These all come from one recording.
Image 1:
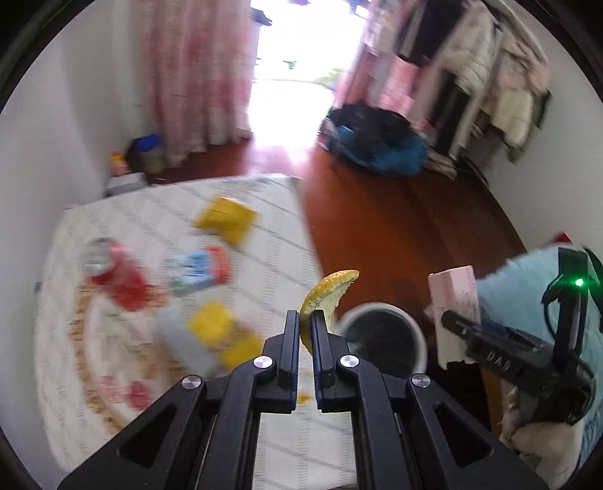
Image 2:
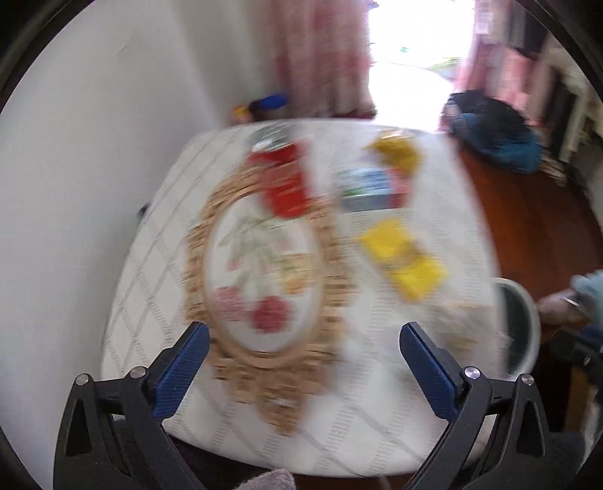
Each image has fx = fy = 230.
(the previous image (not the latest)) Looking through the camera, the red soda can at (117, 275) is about 20.2 centimeters away.
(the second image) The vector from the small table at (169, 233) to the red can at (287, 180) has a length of 21.2 centimeters.
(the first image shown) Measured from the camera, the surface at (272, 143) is 122.8 centimeters away.
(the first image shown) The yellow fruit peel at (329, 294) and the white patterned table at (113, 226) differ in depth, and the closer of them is the yellow fruit peel.
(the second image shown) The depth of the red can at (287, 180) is 22.3 centimeters.
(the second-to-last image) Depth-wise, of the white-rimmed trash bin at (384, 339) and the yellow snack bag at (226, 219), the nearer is the yellow snack bag.
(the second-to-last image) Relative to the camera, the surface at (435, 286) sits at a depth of 19.8 centimeters.
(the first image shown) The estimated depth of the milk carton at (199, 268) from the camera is 29.4 centimeters.
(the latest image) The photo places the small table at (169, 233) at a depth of 31.2 centimeters.
